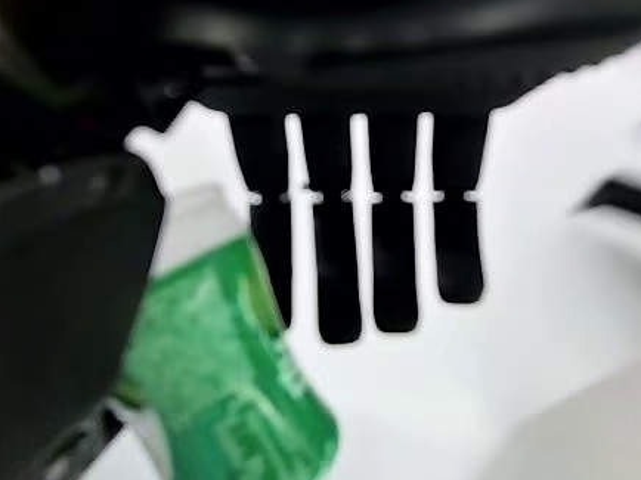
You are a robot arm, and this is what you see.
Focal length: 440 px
Measured from the camera, pixel (158, 129) is 3.0 inches away.
The vector from pixel (237, 434) to pixel (123, 254) has a length of 1.9 inches.
From where the picture was taken, pixel (5, 440) is about 2.6 inches away.
In camera coordinates, pixel (70, 395) has a depth of 2.9 inches.
Measured from the camera, pixel (123, 254) is 2.8 inches away.
The camera sees pixel (237, 434) at a depth of 3.8 inches.
Pixel (353, 139) appears at a camera distance of 4.6 inches.
